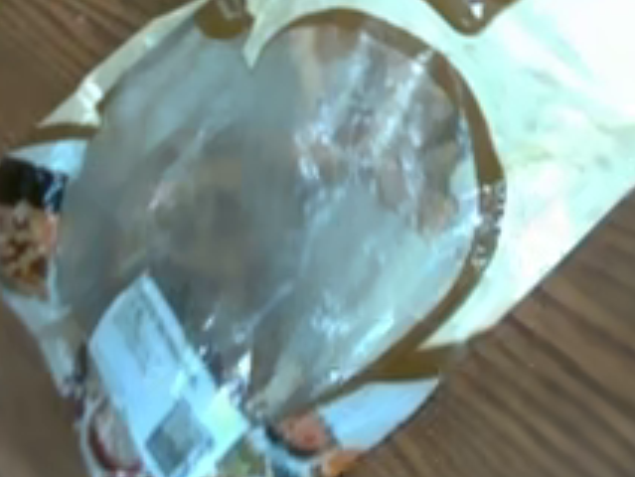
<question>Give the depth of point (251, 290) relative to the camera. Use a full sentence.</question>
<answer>Point (251, 290) lies at roughly 9 in from the camera.</answer>
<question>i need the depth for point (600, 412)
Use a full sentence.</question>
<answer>The camera is separated from point (600, 412) by 8 in.</answer>
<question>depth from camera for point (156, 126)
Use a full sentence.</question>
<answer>Point (156, 126) appears at a camera distance of 11 in.</answer>
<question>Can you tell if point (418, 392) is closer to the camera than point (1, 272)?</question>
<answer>yes</answer>
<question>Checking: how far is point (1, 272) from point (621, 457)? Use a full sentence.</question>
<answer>The segment joining point (1, 272) and point (621, 457) has a length of 8 in.</answer>
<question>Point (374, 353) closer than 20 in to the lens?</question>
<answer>yes</answer>
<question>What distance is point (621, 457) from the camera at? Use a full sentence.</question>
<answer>Point (621, 457) appears at a camera distance of 8 in.</answer>
